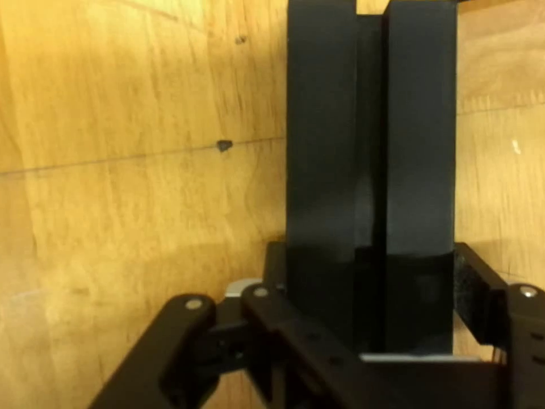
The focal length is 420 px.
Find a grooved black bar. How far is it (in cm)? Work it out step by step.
Pixel: (421, 21)
Opposite edges: (387, 176), (454, 176)
Size in pixels = 454 − 387 = 67 px
Physical size ≈ 2.4 cm
Distance = focal length × physical size ÷ size in pixels = 420 × 2.4 ÷ 67 = 15.0 cm
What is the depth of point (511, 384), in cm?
7.7
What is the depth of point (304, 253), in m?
0.147
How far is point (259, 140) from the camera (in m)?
0.167
